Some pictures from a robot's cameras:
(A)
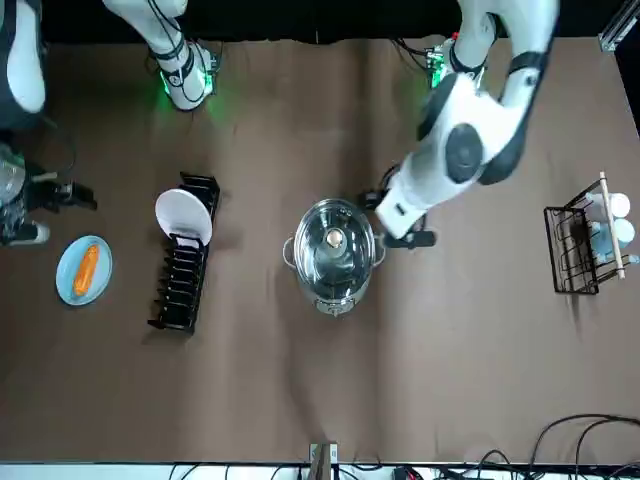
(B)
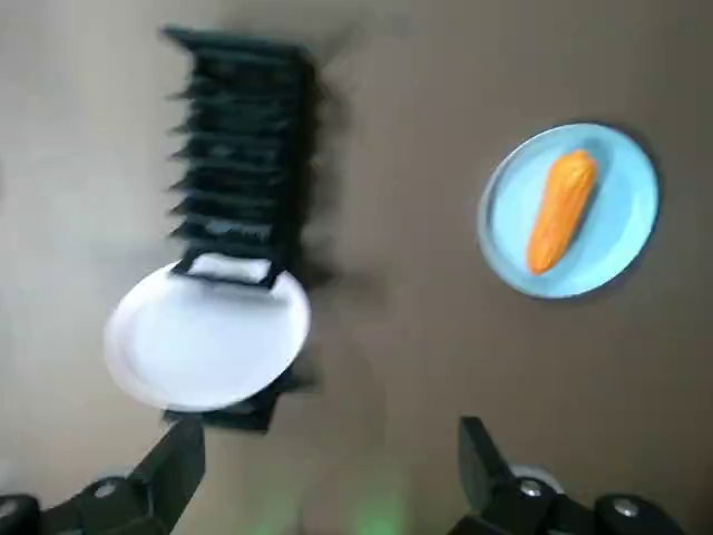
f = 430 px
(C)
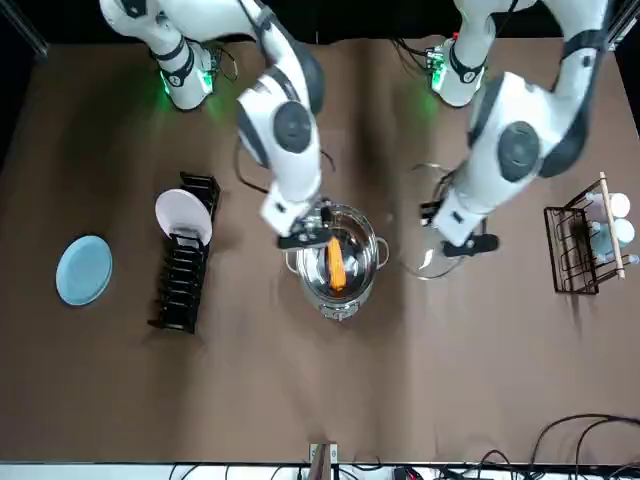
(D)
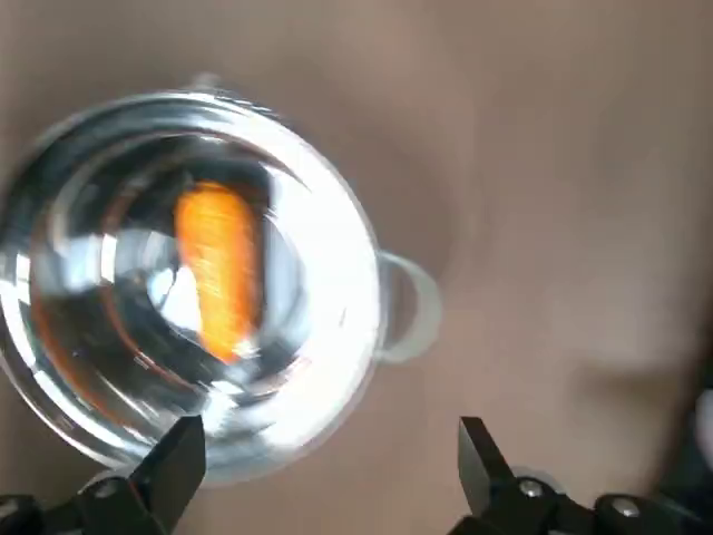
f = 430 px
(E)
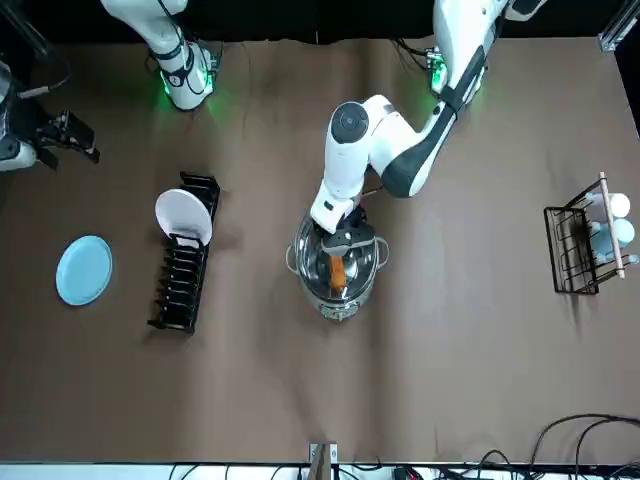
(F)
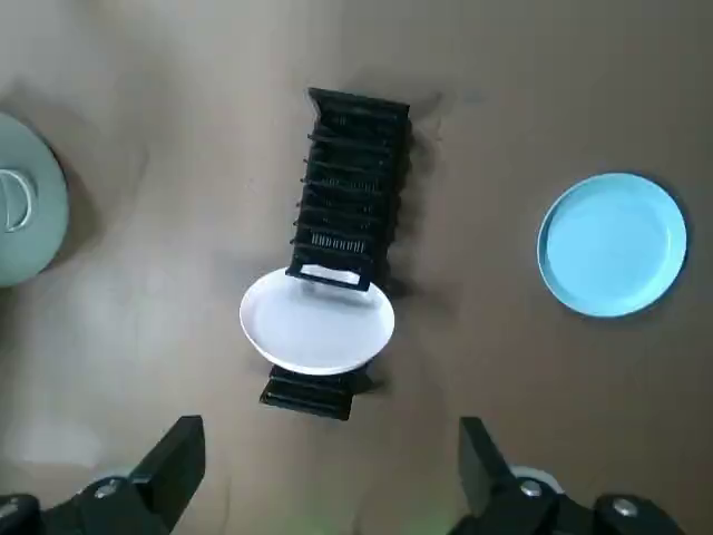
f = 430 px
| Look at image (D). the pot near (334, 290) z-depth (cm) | 34.6 |
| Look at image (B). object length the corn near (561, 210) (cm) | 13.3 |
